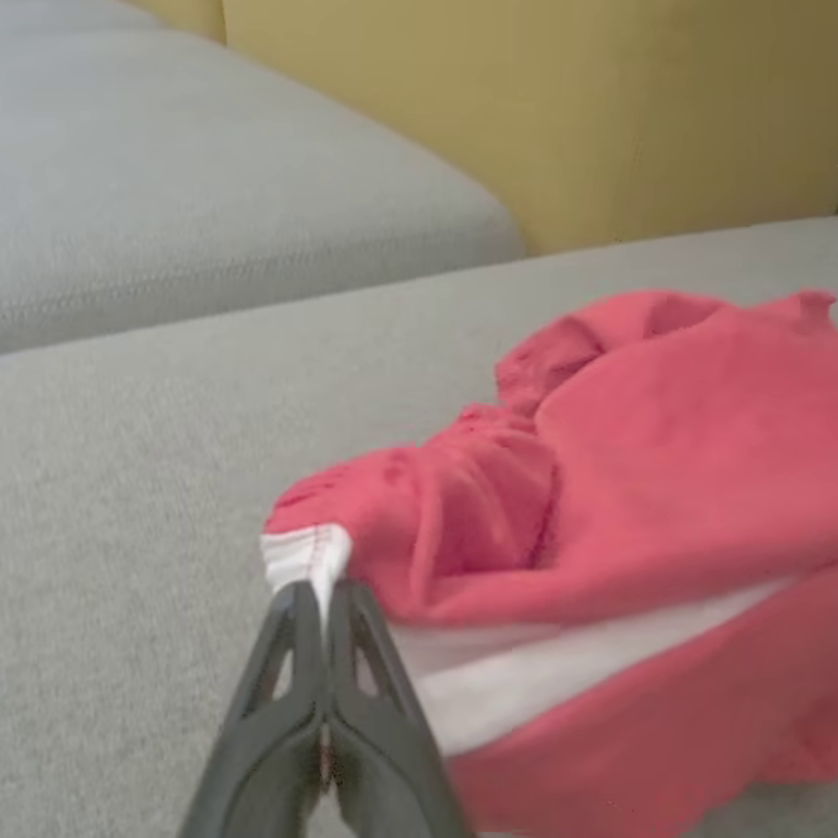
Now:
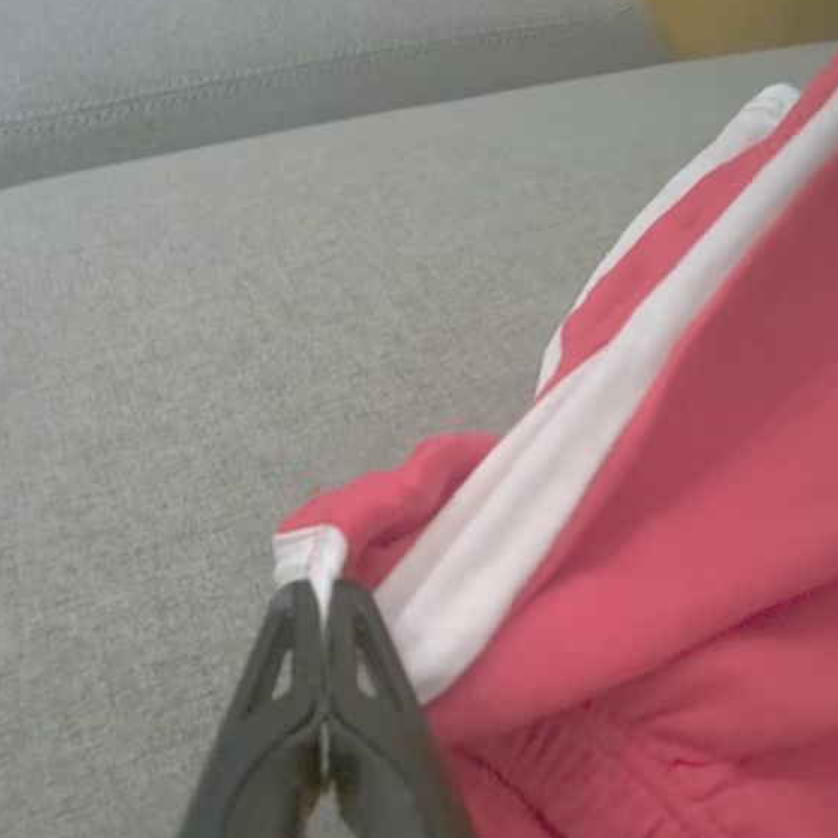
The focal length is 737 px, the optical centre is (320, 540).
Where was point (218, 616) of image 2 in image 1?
[55, 640]
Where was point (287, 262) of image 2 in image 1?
[154, 415]
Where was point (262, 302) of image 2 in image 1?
[129, 443]
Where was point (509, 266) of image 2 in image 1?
[306, 417]
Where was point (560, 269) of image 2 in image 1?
[341, 419]
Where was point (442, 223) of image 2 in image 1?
[269, 388]
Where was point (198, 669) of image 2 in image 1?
[36, 671]
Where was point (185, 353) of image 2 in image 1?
[69, 476]
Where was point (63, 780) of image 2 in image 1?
out of view
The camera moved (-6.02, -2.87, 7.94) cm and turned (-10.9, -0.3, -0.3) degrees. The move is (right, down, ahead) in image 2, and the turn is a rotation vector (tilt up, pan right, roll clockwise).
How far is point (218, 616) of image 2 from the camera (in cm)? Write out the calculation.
Match in image 1: (55, 640)
Lens distortion: small
Without the rotation = (55, 640) rotated by (10.9, 0.3, 0.3) degrees = (61, 498)
Shift in x = 61 − 218 = -157 px
Pixels from centre = 61 − 320 = -259 px
Depth = (focal length × move right − pixels from centre × move ahead) ÷ shift = (737 × (-6.02) − (-259) × 7.94) ÷ (-157) = (-4436.74 − (-2056.46)) ÷ (-157) = -2380.28 ÷ (-157) = 15.2 cm
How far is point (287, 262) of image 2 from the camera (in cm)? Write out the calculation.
Match in image 1: (154, 415)
Lens distortion: small
Without the rotation = (154, 415) rotated by (10.9, 0.3, 0.3) degrees = (150, 263)
Shift in x = 150 − 287 = -137 px
Pixels from centre = 150 − 320 = -170 px
Depth = (focal length × move right − pixels from centre × move ahead) ÷ shift = (737 × (-6.02) − (-170) × 7.94) ÷ (-137) = (-4436.74 − (-1349.8)) ÷ (-137) = -3086.94 ÷ (-137) = 22.5 cm
